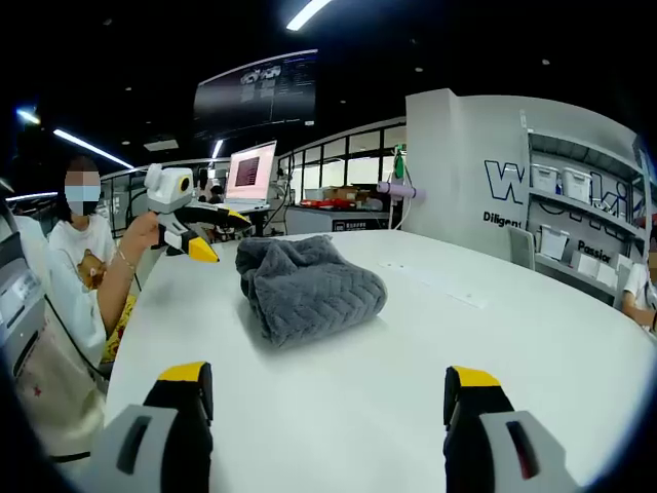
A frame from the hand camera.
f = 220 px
- spatial distance the point at (250, 241) to the point at (169, 157) (feet): 21
- spatial distance the point at (246, 355) to the point at (348, 173) (feet): 15
- spatial distance the point at (395, 200) to the point at (337, 146) (feet): 9
- the point at (395, 200) or the point at (337, 146) farther away: point at (337, 146)
- more distant: the point at (169, 157) or the point at (241, 220): point at (169, 157)
- sensor-to-point at (250, 241) distance (feet): 1
- closer to camera (the point at (246, 355) vs the point at (348, 173)): point at (246, 355)
